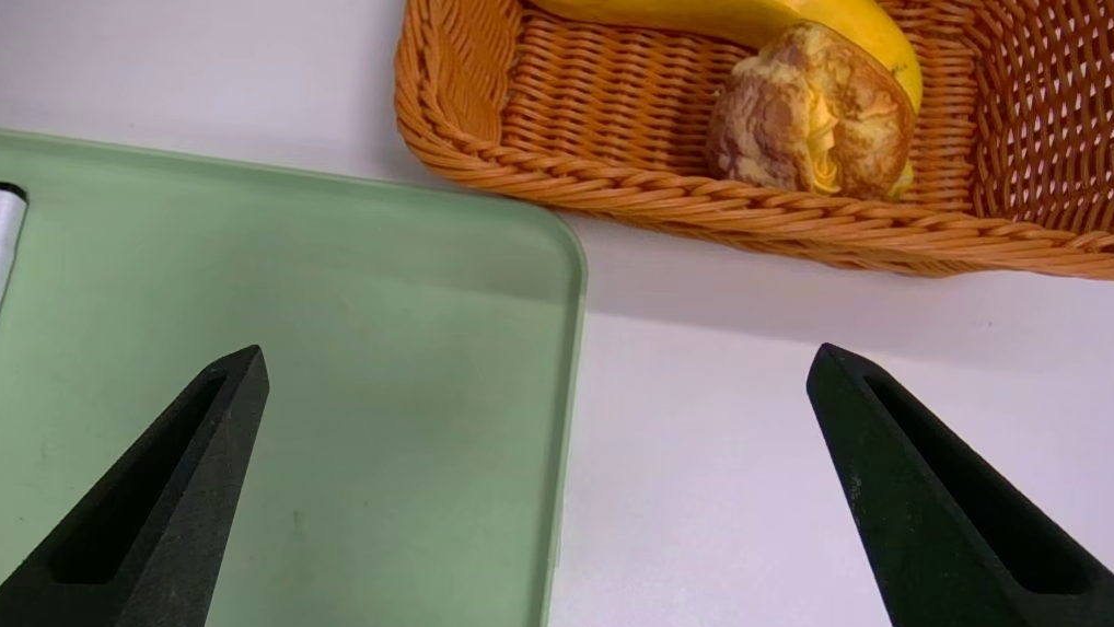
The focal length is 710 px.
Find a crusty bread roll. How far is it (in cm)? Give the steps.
Position in the image: (815, 116)
Opposite edges: (721, 95), (913, 121)
Size in the image = sqrt((913 - 721)^2 + (121 - 95)^2) = 194 px
Real size ≈ 7.1 cm
Distance = focal length * real size / size in the image = 710 * 7.1 / 194 = 26.0 cm
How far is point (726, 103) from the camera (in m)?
0.288
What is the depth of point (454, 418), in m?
0.313
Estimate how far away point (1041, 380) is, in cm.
32.7
